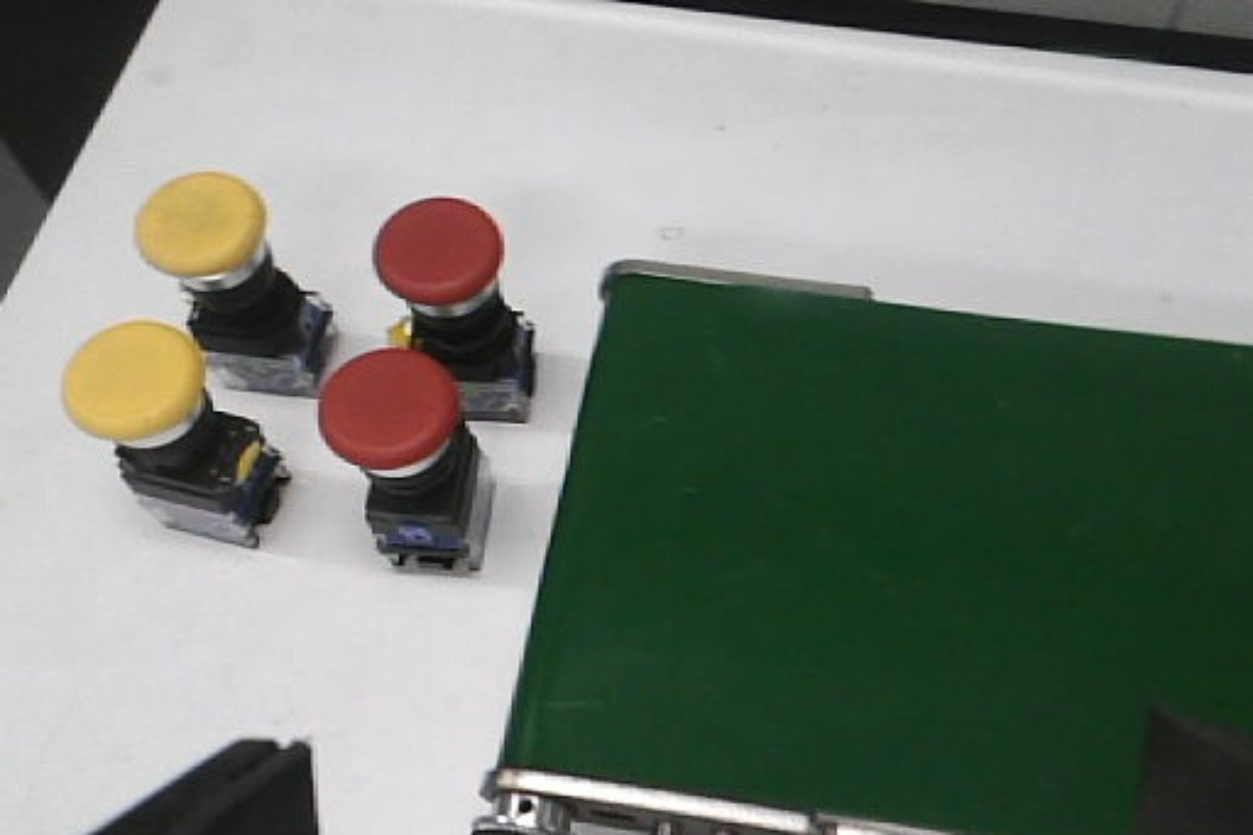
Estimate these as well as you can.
Operator: i need the depth for the red button seen at x=439, y=246
(Unit: inches)
Robot: 14.0
Operator: How wide must the gripper open to fit around the red button seen at x=439, y=246 (inches)?
Robot: 1.5
